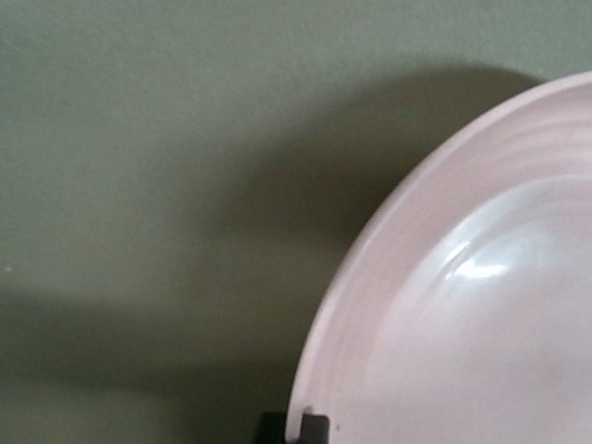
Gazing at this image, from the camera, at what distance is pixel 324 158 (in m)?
0.193

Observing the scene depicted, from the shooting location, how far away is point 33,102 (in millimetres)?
177

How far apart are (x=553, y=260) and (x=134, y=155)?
13.3 centimetres

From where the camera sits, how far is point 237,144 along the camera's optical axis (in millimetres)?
188

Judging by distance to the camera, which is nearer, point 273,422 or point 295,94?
point 273,422

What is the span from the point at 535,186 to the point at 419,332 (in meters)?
0.055

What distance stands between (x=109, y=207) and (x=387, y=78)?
95mm

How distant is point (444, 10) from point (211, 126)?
8.2cm

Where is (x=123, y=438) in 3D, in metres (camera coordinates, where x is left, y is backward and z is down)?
(0.058, -0.205, 0.073)

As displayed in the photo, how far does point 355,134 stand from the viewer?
0.194 metres

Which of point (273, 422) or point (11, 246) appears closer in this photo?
point (273, 422)

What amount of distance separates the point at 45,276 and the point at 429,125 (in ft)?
0.425

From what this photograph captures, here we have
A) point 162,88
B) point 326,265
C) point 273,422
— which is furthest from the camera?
point 326,265

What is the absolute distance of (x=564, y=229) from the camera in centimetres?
18.1

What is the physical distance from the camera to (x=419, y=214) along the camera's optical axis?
0.160 metres

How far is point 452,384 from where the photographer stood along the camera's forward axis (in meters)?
0.189

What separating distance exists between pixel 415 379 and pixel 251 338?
0.185ft

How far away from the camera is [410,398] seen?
0.600ft

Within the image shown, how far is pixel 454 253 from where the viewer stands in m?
0.175

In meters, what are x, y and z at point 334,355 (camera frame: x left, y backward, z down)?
(-0.011, -0.164, 0.037)

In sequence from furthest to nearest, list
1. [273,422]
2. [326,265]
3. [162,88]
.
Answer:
[326,265]
[162,88]
[273,422]

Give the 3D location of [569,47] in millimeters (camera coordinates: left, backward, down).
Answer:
(-91, -198, -58)
